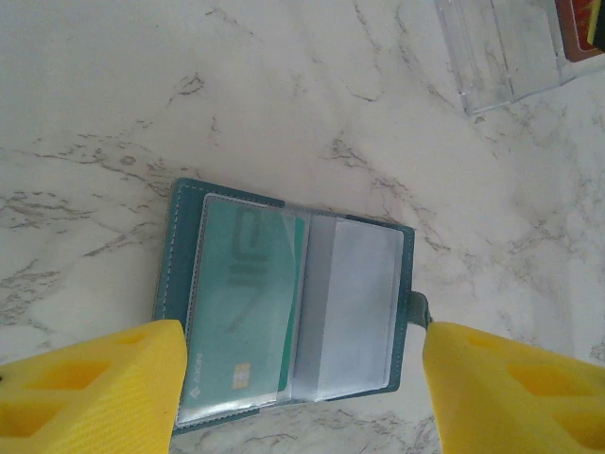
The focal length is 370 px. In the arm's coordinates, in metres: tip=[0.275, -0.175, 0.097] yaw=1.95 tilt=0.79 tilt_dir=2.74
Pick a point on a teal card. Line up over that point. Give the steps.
Teal card: pixel (241, 303)
Where the gripper would land: (209, 298)
Offset right in the picture ≈ 0.016 m
Offset up in the picture ≈ -0.004 m
Picture right, in the arm's axes = (cos(yaw), sin(yaw)) = (cos(1.95), sin(1.95)) = (-0.370, 0.929)
Picture up, in the arm's axes = (-sin(yaw), cos(yaw)) = (-0.929, -0.370)
Move = offset right · picture right + offset up · picture up = 0.016 · (-0.370, 0.929) + (-0.004) · (-0.929, -0.370) = (-0.002, 0.016) m
New position = tip + move = (0.275, -0.175) + (-0.002, 0.016) = (0.273, -0.159) m
Length of the move = √((-0.002)² + 0.016²) = 0.016 m
Lined up before moving (within 0.02 m)? 0.016 < 0.02, so yes
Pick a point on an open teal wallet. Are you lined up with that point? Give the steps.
Open teal wallet: pixel (288, 303)
Where the gripper would land: (209, 298)
Offset right in the picture ≈ 0.040 m
Offset up in the picture ≈ -0.006 m
Picture right, in the arm's axes = (cos(yaw), sin(yaw)) = (cos(1.95), sin(1.95)) = (-0.370, 0.929)
Picture up, in the arm's axes = (-sin(yaw), cos(yaw)) = (-0.929, -0.370)
Move = offset right · picture right + offset up · picture up = 0.040 · (-0.370, 0.929) + (-0.006) · (-0.929, -0.370) = (-0.009, 0.039) m
New position = tip + move = (0.275, -0.175) + (-0.009, 0.039) = (0.266, -0.136) m
Length of the move = √((-0.009)² + 0.039²) = 0.040 m
Lined up (within 0.02 m)? 0.040 ≥ 0.02, so no
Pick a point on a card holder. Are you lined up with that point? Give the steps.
Card holder: pixel (496, 47)
Where the gripper would land: (209, 298)
Offset right in the picture ≈ 0.246 m
Offset up in the picture ≈ 0.179 m
Picture right, in the arm's axes = (cos(yaw), sin(yaw)) = (cos(1.95), sin(1.95)) = (-0.370, 0.929)
Picture up, in the arm's axes = (-sin(yaw), cos(yaw)) = (-0.929, -0.370)
Move = offset right · picture right + offset up · picture up = 0.246 · (-0.370, 0.929) + 0.179 · (-0.929, -0.370) = (-0.257, 0.162) m
New position = tip + move = (0.275, -0.175) + (-0.257, 0.162) = (0.018, -0.013) m
Length of the move = √((-0.257)² + 0.162²) = 0.304 m
Lined up (within 0.02 m)? 0.304 ≥ 0.02, so no
